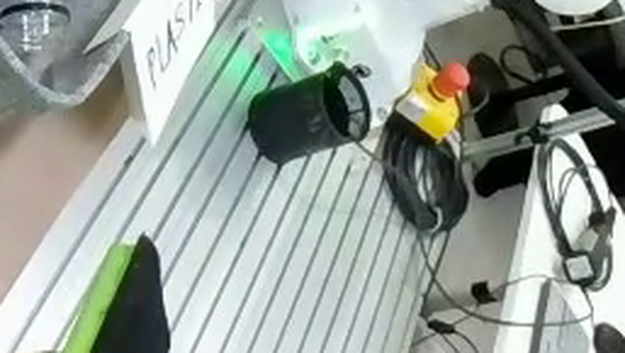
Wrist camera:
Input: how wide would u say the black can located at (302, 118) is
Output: I'd say 2.9 inches.
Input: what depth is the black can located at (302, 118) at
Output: About 35.4 inches.
